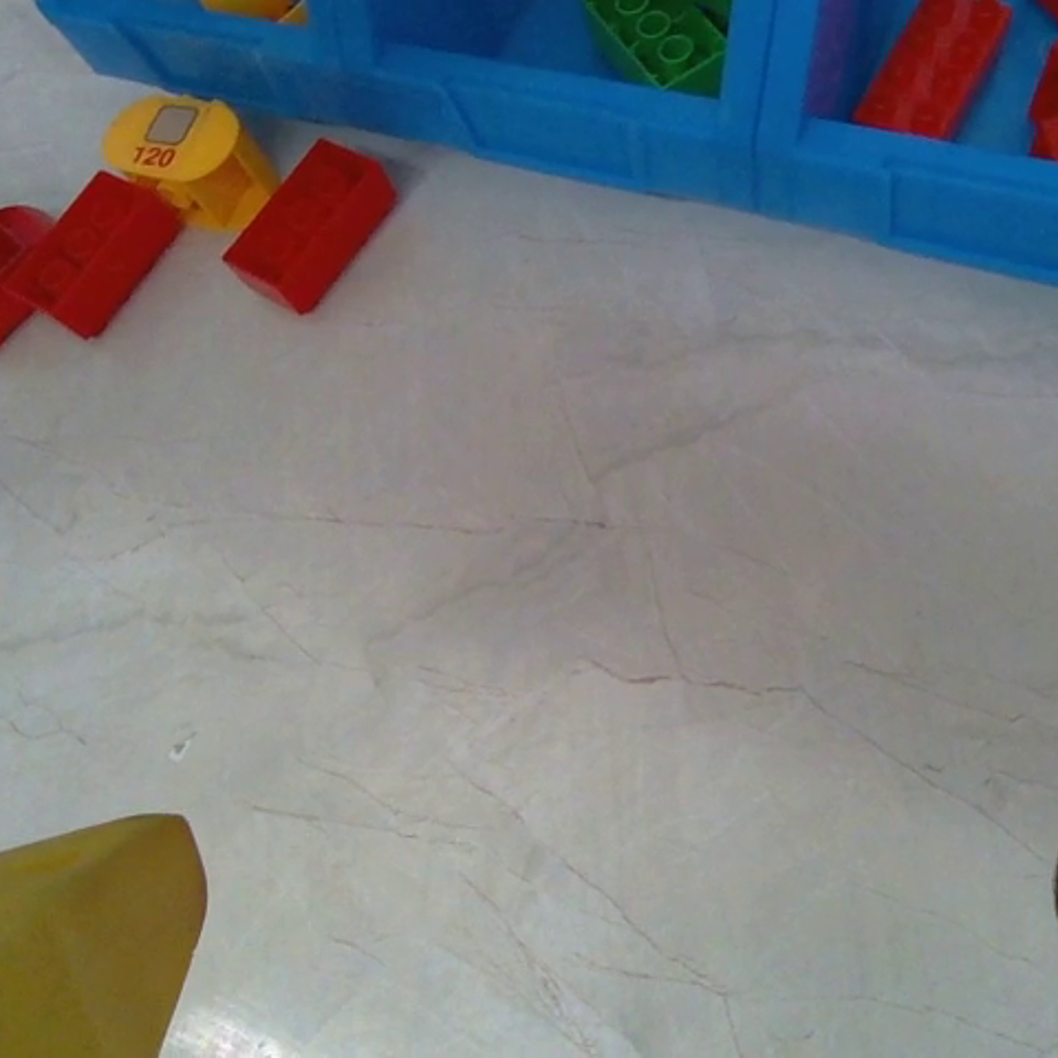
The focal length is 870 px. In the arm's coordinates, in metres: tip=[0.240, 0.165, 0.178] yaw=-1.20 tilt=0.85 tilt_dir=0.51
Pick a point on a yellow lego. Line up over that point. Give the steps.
Yellow lego: at (179, 144)
Going straight down, the gripper lands at: (718, 872)
Error right in the image ≈ -0.197 m
Error up in the image ≈ 0.270 m
Image right, in the arm's axes = (cos(yaw), sin(yaw)) = (cos(-1.20), sin(-1.20)) = (0.362, -0.932)
Image up, in the arm's axes = (-sin(yaw), cos(yaw)) = (0.932, 0.362)
Move = error right · image right + error up · image up = -0.197 · (0.362, -0.932) + 0.270 · (0.932, 0.362) = (0.180, 0.281) m
New position = tip + move = (0.240, 0.165) + (0.180, 0.281) = (0.420, 0.446) m
Length of the move = √(0.180² + 0.281²) = 0.334 m
Already lined up (within 0.02 m)? 0.334 ≥ 0.02, so no
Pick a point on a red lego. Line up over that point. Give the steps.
Red lego: at (322, 214)
Going straight down, the gripper lands at: (718, 872)
Error right in the image ≈ -0.137 m
Error up in the image ≈ 0.235 m
Image right, in the arm's axes = (cos(yaw), sin(yaw)) = (cos(-1.20), sin(-1.20)) = (0.362, -0.932)
Image up, in the arm's axes = (-sin(yaw), cos(yaw)) = (0.932, 0.362)
Move = error right · image right + error up · image up = -0.137 · (0.362, -0.932) + 0.235 · (0.932, 0.362) = (0.169, 0.213) m
New position = tip + move = (0.240, 0.165) + (0.169, 0.213) = (0.409, 0.378) m
Length of the move = √(0.169² + 0.213²) = 0.272 m
Already lined up (within 0.02 m)? 0.272 ≥ 0.02, so no
